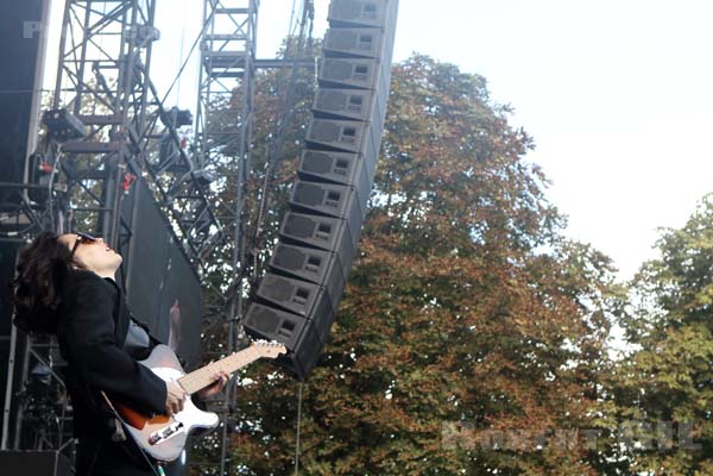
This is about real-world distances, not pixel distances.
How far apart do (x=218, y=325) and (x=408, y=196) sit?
292 inches

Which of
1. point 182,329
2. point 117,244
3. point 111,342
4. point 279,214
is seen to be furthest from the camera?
point 279,214

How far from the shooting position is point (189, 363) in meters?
12.3

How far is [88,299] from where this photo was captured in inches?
128

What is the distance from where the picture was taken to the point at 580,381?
20906 mm

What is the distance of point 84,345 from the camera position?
3203 millimetres

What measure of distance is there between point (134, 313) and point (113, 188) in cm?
105

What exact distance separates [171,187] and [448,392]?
24.4 ft

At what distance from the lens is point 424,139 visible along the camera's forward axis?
21203 mm

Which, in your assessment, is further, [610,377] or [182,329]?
[610,377]

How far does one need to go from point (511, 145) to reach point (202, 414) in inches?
721

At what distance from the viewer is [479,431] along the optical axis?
1862 cm

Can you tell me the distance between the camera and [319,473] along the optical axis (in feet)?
59.5

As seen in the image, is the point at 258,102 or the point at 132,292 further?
the point at 258,102

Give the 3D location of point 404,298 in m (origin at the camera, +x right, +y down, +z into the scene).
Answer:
(0.81, 1.01, 19.45)

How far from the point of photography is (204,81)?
632 inches

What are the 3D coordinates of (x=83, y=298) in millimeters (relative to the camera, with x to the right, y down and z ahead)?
(-768, 169, 3260)

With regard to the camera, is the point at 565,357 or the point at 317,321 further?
the point at 565,357

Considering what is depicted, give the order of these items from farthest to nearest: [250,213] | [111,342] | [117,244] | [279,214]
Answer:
[279,214] → [250,213] → [117,244] → [111,342]

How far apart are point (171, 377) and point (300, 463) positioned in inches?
596

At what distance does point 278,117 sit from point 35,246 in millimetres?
13241

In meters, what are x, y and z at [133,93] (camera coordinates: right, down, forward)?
(-1.99, -1.29, 10.36)

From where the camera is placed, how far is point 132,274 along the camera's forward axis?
9.67 m
